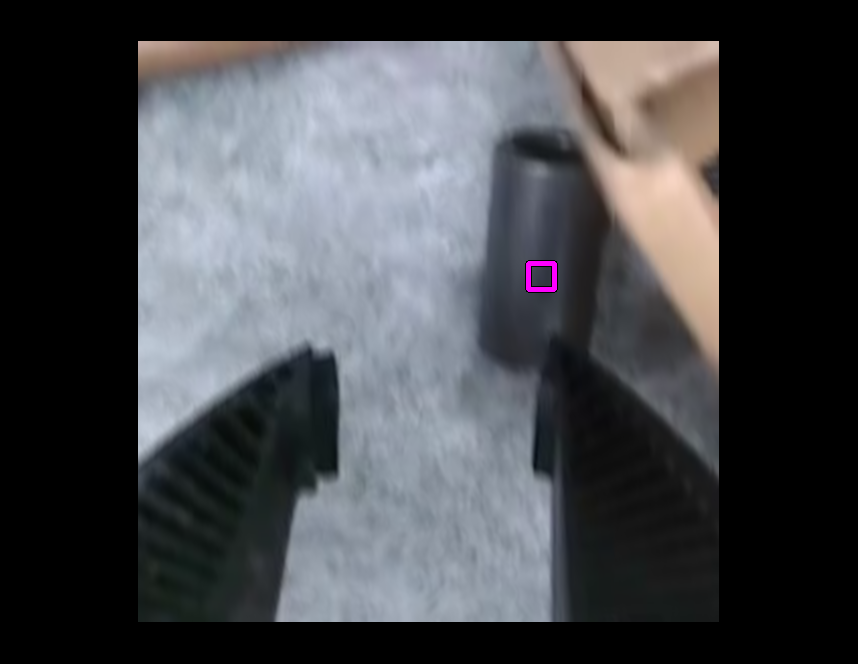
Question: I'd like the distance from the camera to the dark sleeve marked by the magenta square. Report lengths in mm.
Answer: 132 millimeters

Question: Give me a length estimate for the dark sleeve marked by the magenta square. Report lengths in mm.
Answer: 36 millimeters

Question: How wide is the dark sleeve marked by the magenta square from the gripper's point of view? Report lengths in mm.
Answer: 17 millimeters

